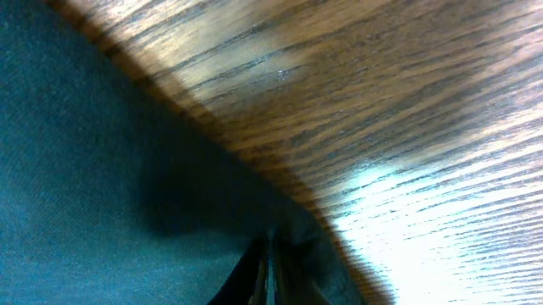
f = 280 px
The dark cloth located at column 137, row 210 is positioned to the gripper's left.
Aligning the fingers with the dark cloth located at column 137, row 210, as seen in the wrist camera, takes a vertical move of 16 millimetres up.
